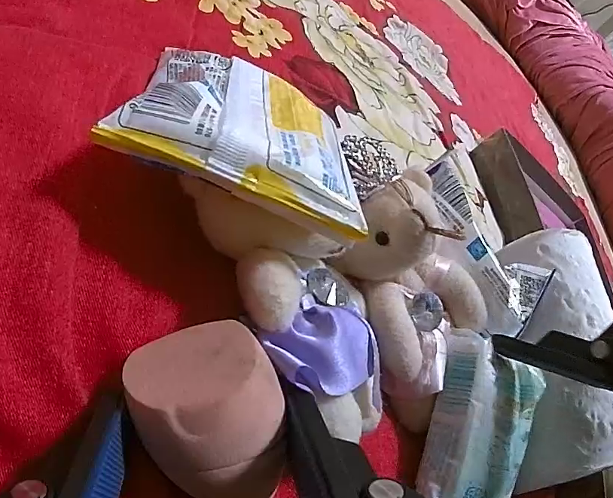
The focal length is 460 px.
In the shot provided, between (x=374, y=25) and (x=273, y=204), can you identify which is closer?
(x=273, y=204)

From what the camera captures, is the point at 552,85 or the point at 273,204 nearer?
the point at 273,204

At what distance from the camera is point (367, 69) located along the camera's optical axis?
1.062 ft

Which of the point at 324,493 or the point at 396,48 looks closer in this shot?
the point at 324,493

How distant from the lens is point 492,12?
1020 millimetres

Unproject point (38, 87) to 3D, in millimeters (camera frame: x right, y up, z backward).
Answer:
(-89, 58, -133)

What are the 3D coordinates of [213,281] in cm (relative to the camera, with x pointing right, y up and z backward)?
(-2.9, -1.0, -14.1)

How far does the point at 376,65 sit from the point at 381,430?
0.28 metres

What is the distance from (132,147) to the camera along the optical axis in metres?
0.11

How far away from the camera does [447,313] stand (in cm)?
18.0

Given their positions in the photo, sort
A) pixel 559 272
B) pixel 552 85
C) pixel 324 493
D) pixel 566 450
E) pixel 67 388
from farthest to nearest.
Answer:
pixel 552 85, pixel 559 272, pixel 566 450, pixel 67 388, pixel 324 493

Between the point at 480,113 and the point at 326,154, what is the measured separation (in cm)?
42.1

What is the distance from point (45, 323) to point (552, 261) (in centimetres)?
22.2

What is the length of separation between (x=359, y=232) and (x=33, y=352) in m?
0.09

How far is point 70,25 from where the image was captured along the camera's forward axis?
15.9 cm

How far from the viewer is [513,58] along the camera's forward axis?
1048mm

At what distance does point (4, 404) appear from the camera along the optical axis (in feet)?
0.28

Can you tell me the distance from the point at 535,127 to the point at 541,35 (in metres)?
0.51

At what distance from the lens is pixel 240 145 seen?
120 millimetres

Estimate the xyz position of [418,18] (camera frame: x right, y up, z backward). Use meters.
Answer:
(0.153, 0.288, -0.523)

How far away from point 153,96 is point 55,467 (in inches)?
3.80

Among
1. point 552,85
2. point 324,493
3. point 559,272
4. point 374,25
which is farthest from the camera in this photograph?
point 552,85

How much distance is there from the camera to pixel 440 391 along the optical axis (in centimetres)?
17.1
